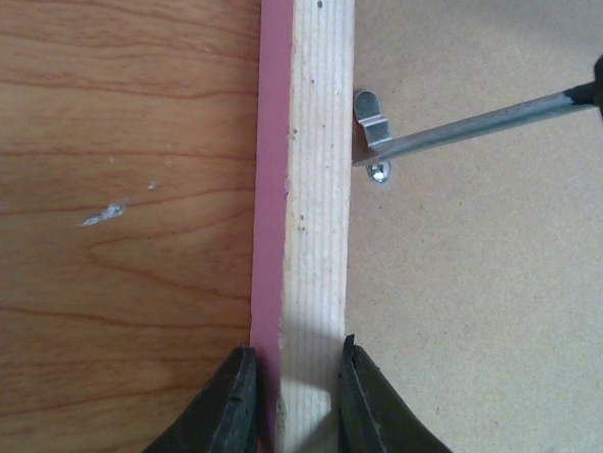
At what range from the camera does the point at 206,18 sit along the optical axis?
0.093 m

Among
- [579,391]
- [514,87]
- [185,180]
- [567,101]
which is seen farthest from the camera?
[579,391]

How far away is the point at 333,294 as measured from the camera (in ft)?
0.276

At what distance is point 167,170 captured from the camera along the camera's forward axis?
9.0 cm

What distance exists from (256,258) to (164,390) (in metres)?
0.037

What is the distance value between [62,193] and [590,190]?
0.167m

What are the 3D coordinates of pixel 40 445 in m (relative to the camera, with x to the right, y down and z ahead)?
(-0.054, 0.045, 0.080)

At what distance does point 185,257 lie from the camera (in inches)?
3.61

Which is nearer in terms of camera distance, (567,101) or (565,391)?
(567,101)

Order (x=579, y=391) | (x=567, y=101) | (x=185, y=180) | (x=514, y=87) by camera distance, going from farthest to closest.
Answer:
1. (x=579, y=391)
2. (x=514, y=87)
3. (x=185, y=180)
4. (x=567, y=101)

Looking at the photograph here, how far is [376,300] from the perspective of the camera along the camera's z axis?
0.109m

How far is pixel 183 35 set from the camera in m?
0.090

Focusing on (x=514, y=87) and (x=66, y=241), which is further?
(x=514, y=87)

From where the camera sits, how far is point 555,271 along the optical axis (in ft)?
0.455

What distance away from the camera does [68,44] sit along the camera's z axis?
0.080 metres

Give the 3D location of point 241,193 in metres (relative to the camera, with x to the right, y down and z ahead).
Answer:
(-0.015, -0.008, 0.097)

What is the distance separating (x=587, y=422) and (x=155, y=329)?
0.159 m

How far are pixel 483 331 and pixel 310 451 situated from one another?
0.072 meters

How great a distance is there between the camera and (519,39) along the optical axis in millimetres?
129

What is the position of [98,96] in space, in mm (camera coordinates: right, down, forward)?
(-43, -28, 83)

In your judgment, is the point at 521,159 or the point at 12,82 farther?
the point at 521,159

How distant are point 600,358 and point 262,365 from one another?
0.138 m

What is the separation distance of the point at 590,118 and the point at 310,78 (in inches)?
4.64
